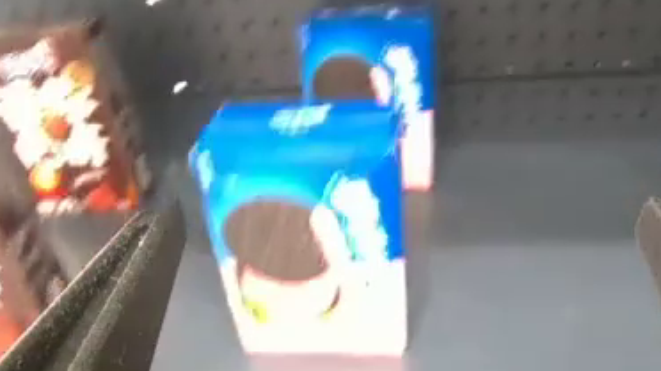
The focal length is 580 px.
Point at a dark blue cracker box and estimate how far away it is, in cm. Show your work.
Pixel: (363, 43)
Endpoints: (304, 96), (434, 96)
Span in the image = 434 - 304 = 130 px
True span ~ 10.2 cm
Distance = focal length * true span / span in the image = 580 * 10.2 / 130 = 45.5 cm
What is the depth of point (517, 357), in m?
0.333
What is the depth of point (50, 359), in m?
0.081
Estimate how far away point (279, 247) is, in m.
0.300
